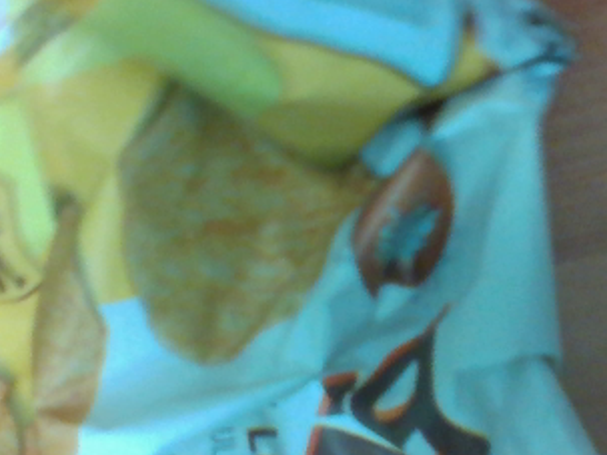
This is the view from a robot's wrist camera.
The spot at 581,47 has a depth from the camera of 16.3 centimetres.
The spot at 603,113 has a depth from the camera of 16.7 centimetres.
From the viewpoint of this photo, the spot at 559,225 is 17.5 centimetres away.
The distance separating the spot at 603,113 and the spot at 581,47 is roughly 1.0 centimetres.
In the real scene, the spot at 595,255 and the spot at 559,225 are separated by 0.7 centimetres, point to point.
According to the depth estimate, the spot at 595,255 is 17.6 centimetres from the camera.
